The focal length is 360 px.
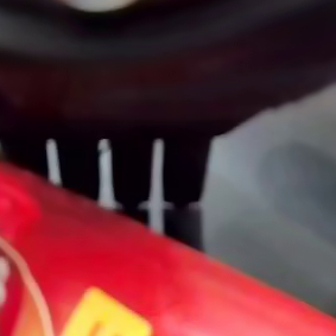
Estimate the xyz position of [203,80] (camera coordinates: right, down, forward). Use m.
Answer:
(0.005, -0.013, 0.059)

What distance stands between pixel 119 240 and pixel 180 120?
31 millimetres

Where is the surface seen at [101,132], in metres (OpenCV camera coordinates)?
(-0.014, -0.007, 0.075)

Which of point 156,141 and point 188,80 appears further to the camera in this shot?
point 156,141

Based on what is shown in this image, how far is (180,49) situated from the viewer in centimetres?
5.3

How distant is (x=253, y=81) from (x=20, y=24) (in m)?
0.035

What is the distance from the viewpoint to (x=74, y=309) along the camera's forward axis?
0.075 metres

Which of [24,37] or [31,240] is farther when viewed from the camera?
[31,240]

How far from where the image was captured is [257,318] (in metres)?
0.080

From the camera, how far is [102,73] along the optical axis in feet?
0.179

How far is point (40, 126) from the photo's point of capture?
69 millimetres

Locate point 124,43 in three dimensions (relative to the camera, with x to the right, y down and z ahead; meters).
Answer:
(-0.006, -0.017, 0.052)

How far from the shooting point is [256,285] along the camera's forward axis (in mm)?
87

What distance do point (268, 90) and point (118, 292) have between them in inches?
2.01

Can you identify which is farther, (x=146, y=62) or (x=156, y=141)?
(x=156, y=141)

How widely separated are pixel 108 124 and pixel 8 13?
0.026m

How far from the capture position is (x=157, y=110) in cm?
6.4

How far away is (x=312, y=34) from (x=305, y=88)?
11 millimetres

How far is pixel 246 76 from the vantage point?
0.059 meters

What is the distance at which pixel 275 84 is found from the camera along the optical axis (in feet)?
0.204
